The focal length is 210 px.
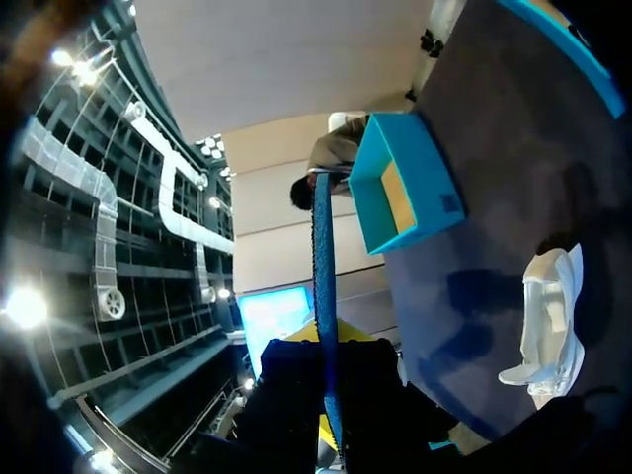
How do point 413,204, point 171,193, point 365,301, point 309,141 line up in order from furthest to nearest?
point 171,193 → point 309,141 → point 365,301 → point 413,204

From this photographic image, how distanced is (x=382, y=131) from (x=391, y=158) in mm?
257

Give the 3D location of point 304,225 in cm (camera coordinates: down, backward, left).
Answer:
(-18.8, -226.0, 27.8)

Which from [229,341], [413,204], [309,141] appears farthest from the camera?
[229,341]

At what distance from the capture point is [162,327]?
147.38 inches

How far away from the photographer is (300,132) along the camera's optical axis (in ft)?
6.50

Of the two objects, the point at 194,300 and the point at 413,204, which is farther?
the point at 194,300

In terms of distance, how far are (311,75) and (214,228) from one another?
6.07m

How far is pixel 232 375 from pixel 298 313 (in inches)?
248.39

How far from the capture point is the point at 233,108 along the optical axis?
1.06 metres

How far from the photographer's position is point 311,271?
199.1cm

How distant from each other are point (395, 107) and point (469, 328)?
5.603ft

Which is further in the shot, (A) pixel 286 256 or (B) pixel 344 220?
(B) pixel 344 220

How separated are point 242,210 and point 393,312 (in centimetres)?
202.0

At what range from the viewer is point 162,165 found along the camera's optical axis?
3.65m

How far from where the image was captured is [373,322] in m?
2.06

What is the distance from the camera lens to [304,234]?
2205 mm

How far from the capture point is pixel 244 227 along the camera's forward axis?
2191 millimetres

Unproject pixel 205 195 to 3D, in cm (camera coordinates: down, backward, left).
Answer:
(-158.5, -588.8, 411.3)

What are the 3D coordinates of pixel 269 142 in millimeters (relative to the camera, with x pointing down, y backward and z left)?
(-1082, -1996, 659)

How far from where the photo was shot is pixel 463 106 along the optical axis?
29.1cm

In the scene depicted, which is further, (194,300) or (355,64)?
(194,300)

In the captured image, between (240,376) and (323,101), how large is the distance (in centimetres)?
768.4
